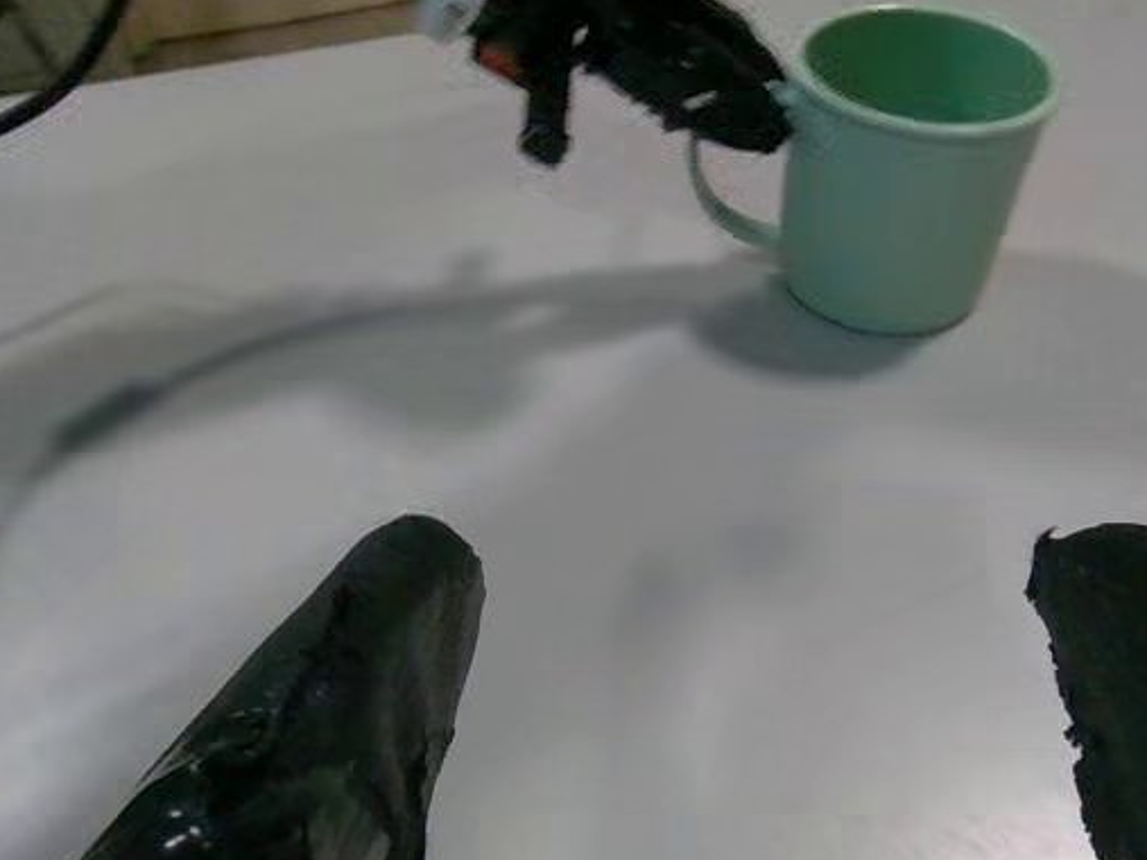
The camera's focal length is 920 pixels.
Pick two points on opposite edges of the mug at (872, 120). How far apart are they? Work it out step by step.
Actual span ≈ 10.7 cm
Opposite edges: (802, 299), (918, 7)
Span in pixels = √((918 - 802)² + (299 - 7)²) = 314 px
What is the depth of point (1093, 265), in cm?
35.6
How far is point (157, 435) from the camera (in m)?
0.294
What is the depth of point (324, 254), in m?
0.361
